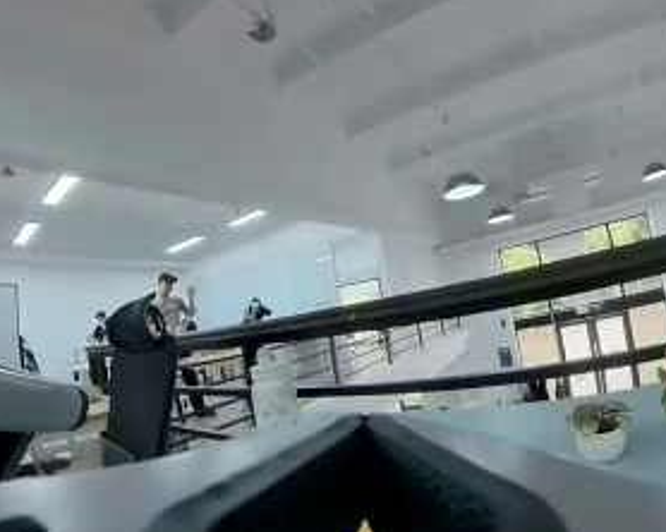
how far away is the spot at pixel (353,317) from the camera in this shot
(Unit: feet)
around 3.2 feet
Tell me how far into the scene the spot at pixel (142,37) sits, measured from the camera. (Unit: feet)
around 8.5 feet
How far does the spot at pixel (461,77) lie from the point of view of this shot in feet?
around 13.2 feet
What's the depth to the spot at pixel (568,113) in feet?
around 14.5 feet
